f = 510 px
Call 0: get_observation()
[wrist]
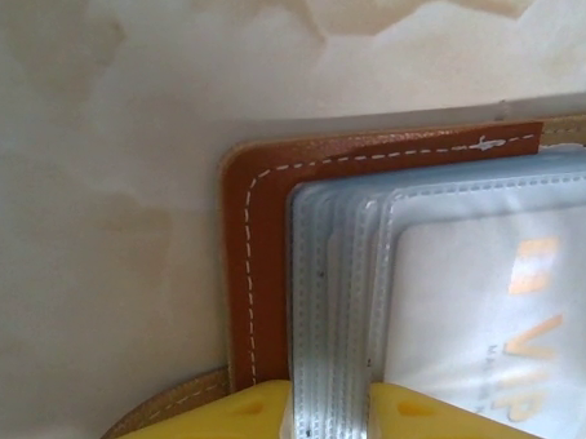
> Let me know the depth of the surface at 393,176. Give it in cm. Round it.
8
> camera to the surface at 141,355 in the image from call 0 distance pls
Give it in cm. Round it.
9
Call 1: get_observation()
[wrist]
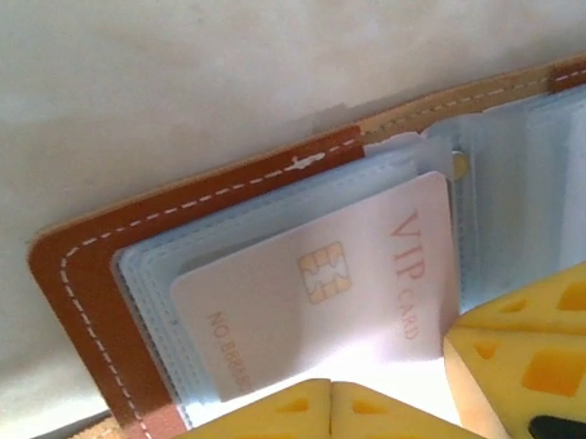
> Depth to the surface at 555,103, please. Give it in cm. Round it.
10
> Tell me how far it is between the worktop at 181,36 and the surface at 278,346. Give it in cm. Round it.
6
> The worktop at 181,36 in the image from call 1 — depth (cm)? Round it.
8
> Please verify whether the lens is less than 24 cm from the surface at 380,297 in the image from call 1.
yes
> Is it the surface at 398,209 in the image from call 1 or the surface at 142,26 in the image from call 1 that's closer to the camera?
surface at 142,26 in the image from call 1
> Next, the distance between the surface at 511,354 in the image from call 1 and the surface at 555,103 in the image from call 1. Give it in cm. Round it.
5
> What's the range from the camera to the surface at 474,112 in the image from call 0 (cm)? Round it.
9
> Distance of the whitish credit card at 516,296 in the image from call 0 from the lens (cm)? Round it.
9
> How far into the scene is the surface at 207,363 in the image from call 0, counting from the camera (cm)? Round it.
9
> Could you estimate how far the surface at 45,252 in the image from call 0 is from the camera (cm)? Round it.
7
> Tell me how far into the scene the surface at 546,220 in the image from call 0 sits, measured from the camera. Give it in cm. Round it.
8
